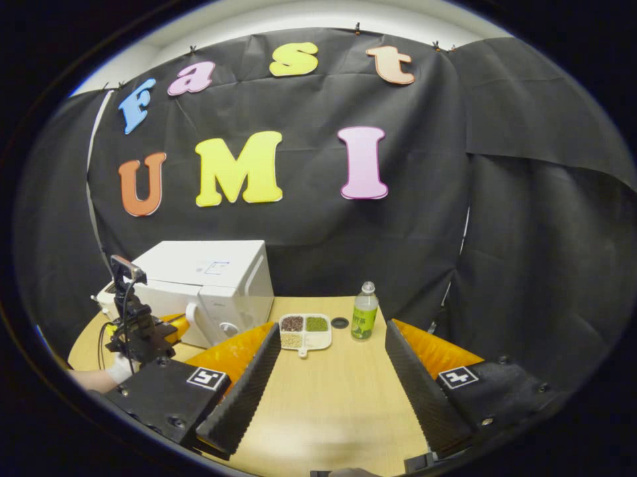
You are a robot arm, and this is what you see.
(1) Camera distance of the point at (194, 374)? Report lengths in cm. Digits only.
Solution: 6.0
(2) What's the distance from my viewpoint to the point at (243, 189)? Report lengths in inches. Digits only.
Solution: 29.2
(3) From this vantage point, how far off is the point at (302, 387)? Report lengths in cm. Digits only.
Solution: 37.8
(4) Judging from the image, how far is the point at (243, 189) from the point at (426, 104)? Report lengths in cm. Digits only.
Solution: 80.9
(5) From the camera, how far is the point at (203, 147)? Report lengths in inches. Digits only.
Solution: 26.3
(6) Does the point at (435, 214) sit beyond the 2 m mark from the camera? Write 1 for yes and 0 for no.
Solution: 0
